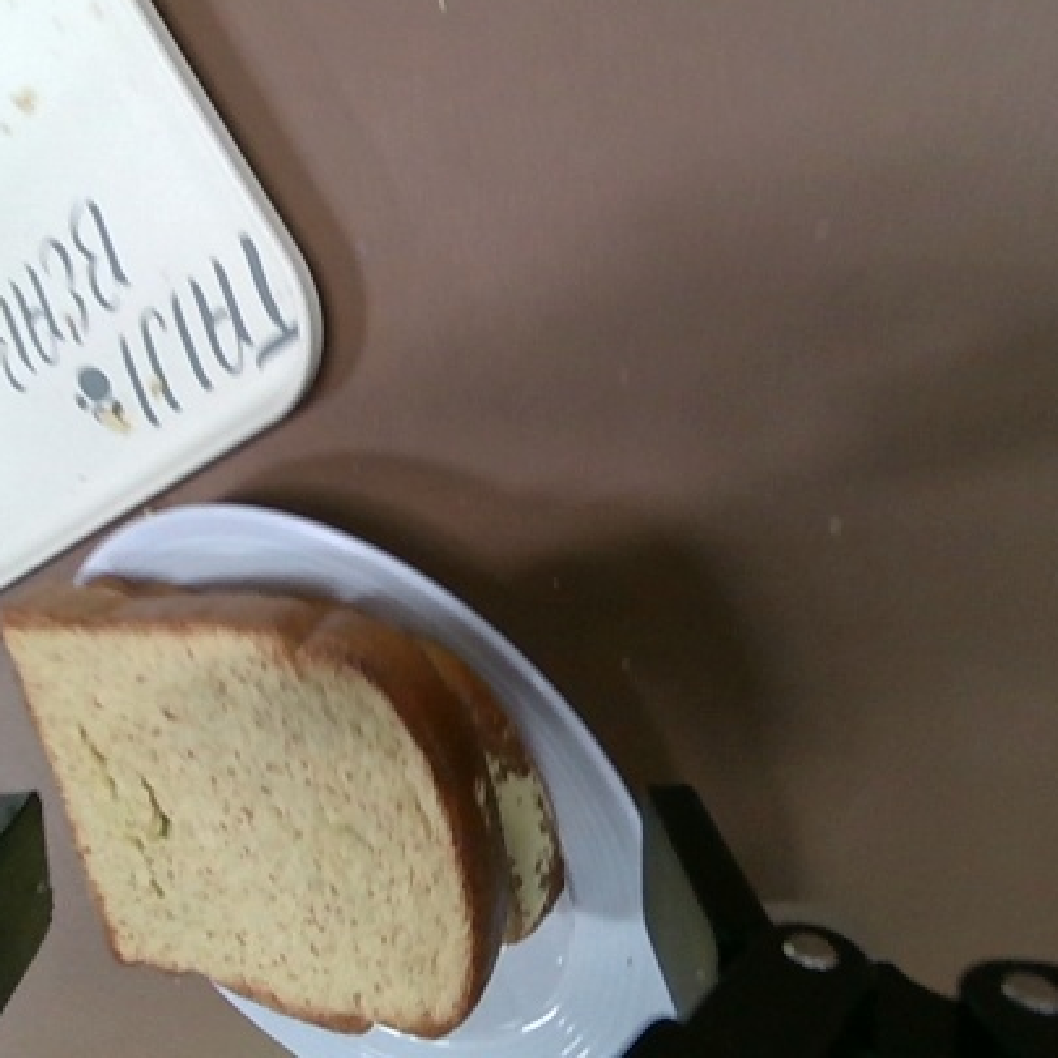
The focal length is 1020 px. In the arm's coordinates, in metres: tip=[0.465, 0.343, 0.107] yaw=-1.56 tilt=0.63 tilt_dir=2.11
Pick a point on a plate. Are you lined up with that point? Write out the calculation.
Plate: pixel (573, 952)
Where the gripper would land if lowered vertically: (603, 519)
Offset right in the picture ≈ 0.011 m (measured in the arm's xy plane; from this camera angle, the point appears left of the landing spot)
Offset up in the picture ≈ -0.118 m
Picture right, in the arm's axes = (cos(yaw), sin(yaw)) = (cos(-1.56), sin(-1.56)) = (0.011, -1.000)
Picture up, in the arm's axes = (-sin(yaw), cos(yaw)) = (1.000, 0.011)
Move = offset right × picture right + offset up × picture up = 0.011 × (0.011, -1.000) + (-0.118) × (1.000, 0.011) = (-0.118, -0.012) m
Target = tip + move = (0.465, 0.343) + (-0.118, -0.012) = (0.347, 0.331) m
Length of the move = √((-0.118)² + (-0.012)²) = 0.119 m
Lined up (within 0.02 m)? 0.119 ≥ 0.02, so no
